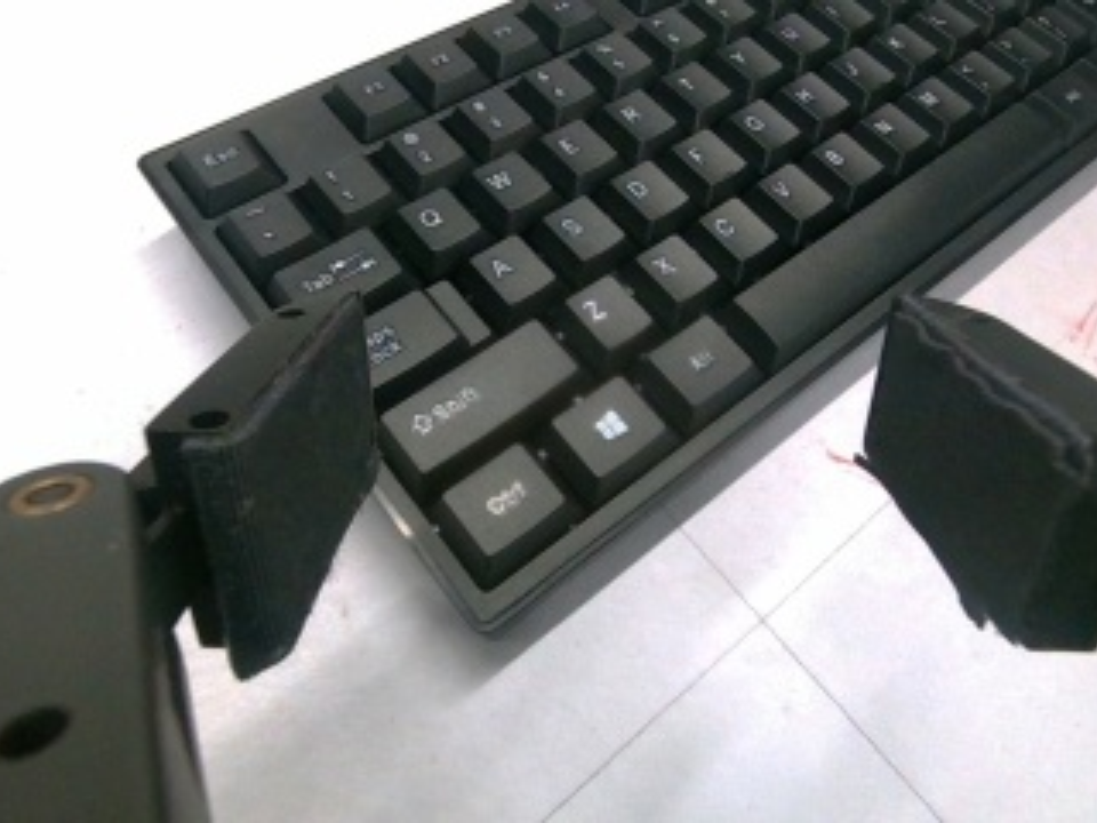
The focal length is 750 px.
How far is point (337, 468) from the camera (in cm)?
9.4
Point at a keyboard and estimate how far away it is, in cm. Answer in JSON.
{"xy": [625, 197], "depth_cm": 16.2}
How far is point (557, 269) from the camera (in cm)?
15.7
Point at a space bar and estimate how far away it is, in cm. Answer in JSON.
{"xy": [831, 279], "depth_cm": 15.9}
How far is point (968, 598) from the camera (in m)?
0.088
